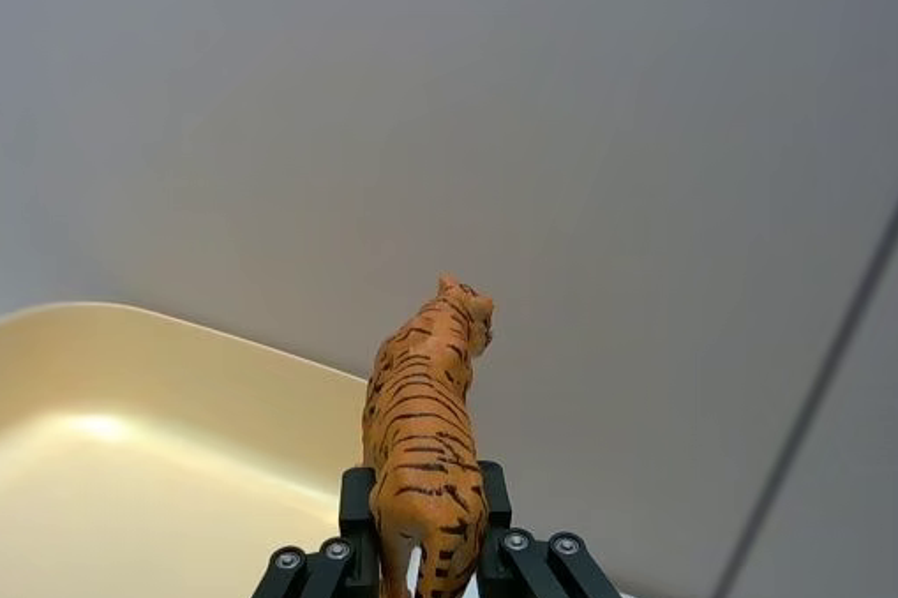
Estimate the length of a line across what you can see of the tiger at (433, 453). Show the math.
True size ~ 2.8 cm
Edge pixels: (363, 452), (477, 455)
Apparent size = sqrt((477 - 363)**2 + (455 - 452)**2) = 114 px
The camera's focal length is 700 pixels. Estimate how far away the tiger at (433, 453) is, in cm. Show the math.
Depth = focal length * true size / apparent size = 700 * 2.8 / 114 = 17.2 cm
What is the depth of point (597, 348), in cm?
35.4
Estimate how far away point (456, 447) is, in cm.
16.2
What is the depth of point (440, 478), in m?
0.15
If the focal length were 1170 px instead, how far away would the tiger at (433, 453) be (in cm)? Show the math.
Depth = focal length * true size / apparent size = 1170 * 2.8 / 114 = 28.7 cm
